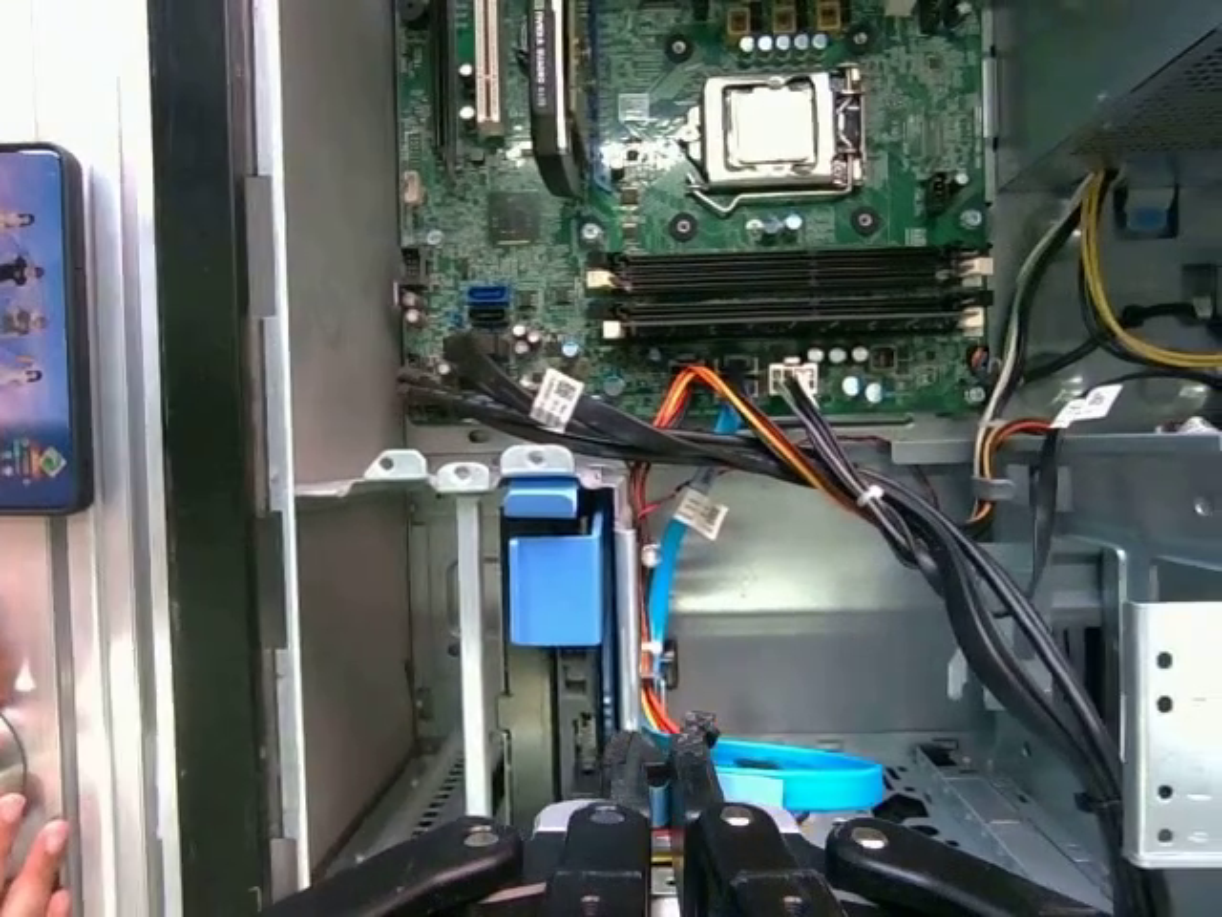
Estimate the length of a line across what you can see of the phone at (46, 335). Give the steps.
True span ~ 16.5 cm
Edges: (46, 144), (46, 512)
Apparent span = 512 - 144 = 368 px
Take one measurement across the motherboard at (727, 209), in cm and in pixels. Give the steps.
True span ~ 24.4 cm
Edges: (401, 209), (986, 209)
Apparent span = 986 - 401 = 585 px
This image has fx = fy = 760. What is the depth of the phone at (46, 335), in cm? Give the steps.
Distance = focal length * true span / apparent span = 760 * 16.5 / 368 = 34.1 cm
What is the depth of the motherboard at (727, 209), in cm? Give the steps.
Distance = focal length * true span / apparent span = 760 * 24.4 / 585 = 31.7 cm
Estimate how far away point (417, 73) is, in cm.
31.9
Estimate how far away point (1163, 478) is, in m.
0.204
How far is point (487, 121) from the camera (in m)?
0.305
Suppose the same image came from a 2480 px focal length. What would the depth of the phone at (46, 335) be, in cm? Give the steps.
Distance = focal length * true span / apparent span = 2480 * 16.5 / 368 = 111.2 cm
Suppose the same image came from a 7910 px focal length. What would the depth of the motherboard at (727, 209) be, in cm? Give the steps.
Distance = focal length * true span / apparent span = 7910 * 24.4 / 585 = 329.9 cm
